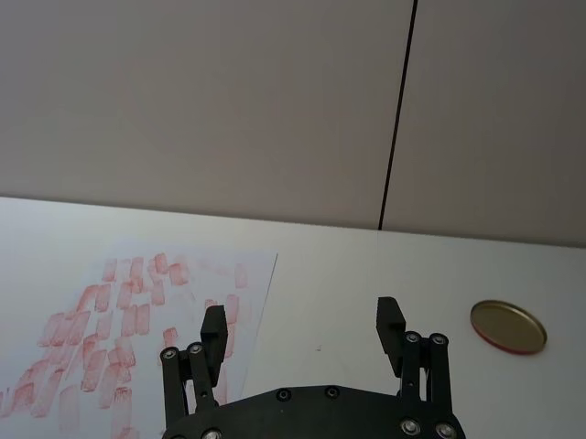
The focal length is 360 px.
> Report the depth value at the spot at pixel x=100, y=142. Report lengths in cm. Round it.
49 centimetres
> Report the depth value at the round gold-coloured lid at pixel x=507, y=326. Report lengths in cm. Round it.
35 centimetres
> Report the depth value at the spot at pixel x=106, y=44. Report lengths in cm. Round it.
42 centimetres
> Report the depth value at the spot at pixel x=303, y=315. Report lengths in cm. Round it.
36 centimetres
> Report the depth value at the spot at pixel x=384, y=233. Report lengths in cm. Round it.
48 centimetres
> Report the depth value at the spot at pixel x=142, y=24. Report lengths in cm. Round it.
41 centimetres
